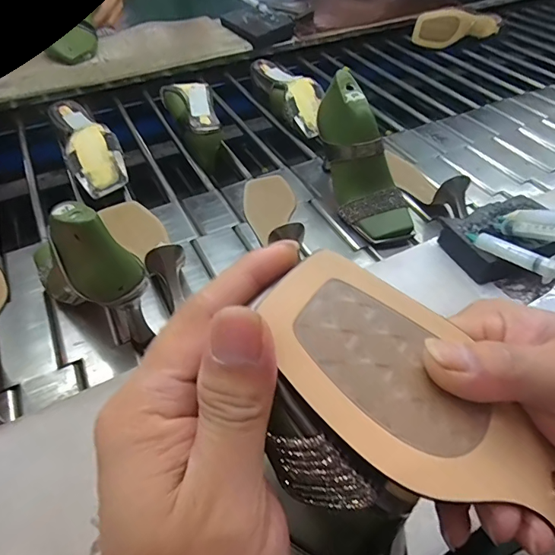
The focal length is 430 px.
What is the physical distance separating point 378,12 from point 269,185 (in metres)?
0.84

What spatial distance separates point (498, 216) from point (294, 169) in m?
0.34

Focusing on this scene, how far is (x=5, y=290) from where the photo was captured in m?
0.55

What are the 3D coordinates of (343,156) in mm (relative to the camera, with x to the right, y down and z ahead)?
(90, -166, 596)

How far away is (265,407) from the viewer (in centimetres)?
13.5

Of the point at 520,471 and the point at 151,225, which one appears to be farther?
the point at 151,225

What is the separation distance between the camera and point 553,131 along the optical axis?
815 mm

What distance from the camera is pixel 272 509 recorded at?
137 millimetres

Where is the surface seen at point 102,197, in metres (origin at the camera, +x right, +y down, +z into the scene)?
(-0.270, -0.124, 0.669)

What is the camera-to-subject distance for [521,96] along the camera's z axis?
920 millimetres

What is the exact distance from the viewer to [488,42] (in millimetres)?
1134

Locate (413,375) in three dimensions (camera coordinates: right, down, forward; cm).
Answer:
(5.3, 3.8, 16.9)

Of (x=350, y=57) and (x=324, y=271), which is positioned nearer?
(x=324, y=271)

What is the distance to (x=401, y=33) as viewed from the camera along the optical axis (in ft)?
3.69

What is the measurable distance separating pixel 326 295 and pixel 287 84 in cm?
73.8

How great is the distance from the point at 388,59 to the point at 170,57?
1.712ft

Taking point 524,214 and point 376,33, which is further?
point 376,33

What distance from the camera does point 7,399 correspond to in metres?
0.44

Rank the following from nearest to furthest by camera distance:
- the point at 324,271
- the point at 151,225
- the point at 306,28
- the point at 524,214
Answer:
the point at 324,271, the point at 524,214, the point at 151,225, the point at 306,28

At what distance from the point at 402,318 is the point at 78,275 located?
35.2 cm

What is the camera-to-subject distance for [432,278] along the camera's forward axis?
0.48 m

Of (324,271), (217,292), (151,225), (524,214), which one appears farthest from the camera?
(151,225)

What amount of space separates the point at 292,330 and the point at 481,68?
44.84 inches
